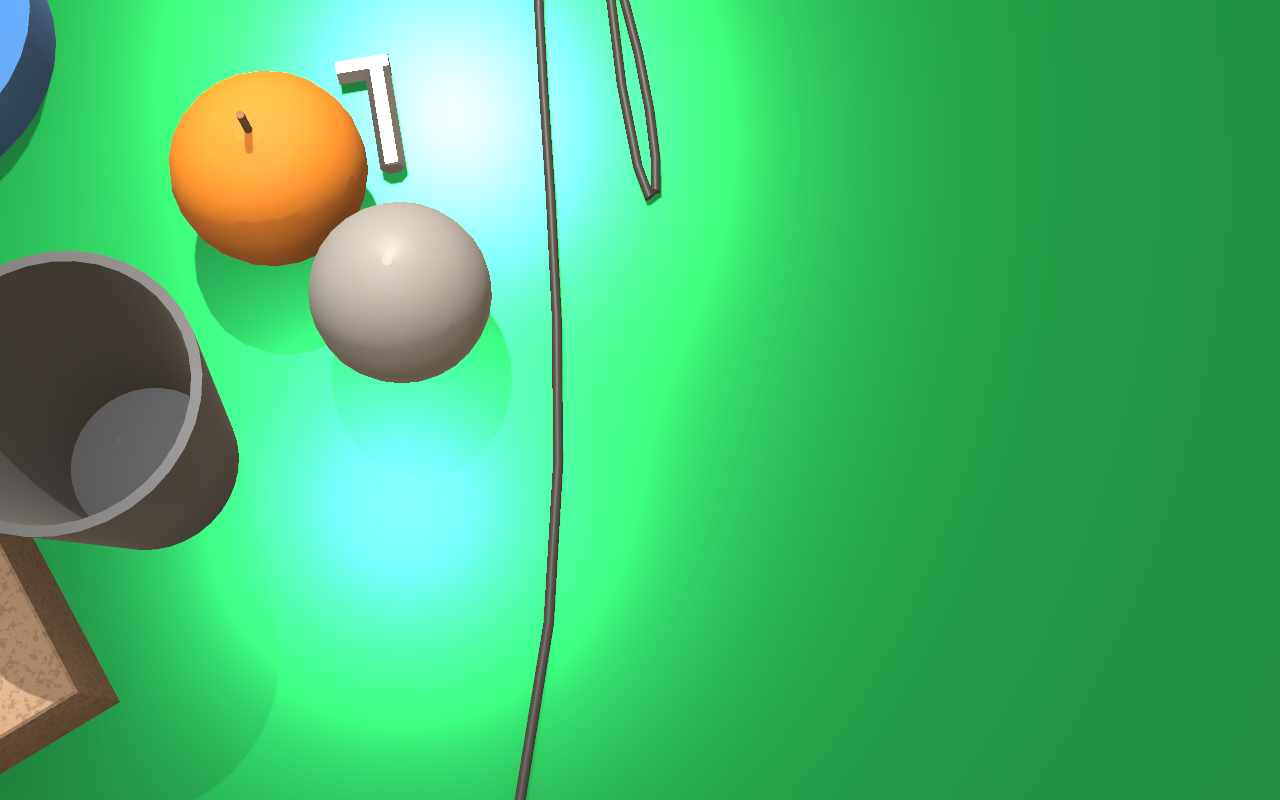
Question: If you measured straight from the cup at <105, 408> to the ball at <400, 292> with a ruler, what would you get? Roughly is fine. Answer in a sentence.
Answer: As the crow flies, the cup at <105, 408> to the ball at <400, 292> is 12 cm.

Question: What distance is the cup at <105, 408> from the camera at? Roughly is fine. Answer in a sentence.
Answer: The cup at <105, 408> is at a depth of 48 cm.

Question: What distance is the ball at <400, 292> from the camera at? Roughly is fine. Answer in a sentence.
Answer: In camera coordinates, the ball at <400, 292> has a depth of 44 cm.

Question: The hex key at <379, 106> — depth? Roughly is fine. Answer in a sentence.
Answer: The hex key at <379, 106> appears at a camera distance of 51 cm.

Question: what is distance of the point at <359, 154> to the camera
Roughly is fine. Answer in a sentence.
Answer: The point at <359, 154> sits 47 cm from the camera.

